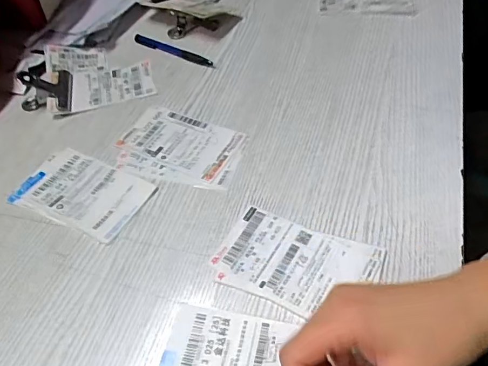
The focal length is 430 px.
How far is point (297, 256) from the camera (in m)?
0.370
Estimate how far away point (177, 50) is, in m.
0.589
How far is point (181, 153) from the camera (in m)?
0.475
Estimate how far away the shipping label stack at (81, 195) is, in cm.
44.3
